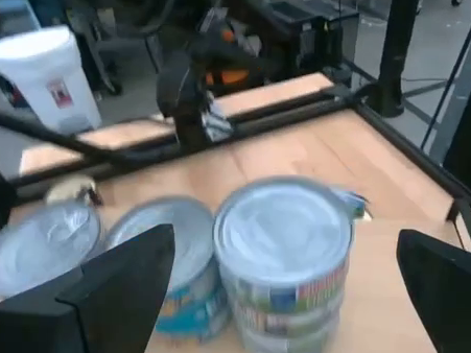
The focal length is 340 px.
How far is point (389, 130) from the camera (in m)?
0.681
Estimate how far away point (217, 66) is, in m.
0.329
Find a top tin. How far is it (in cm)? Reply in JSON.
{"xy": [282, 225], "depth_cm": 20.4}
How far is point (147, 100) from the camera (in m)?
2.479
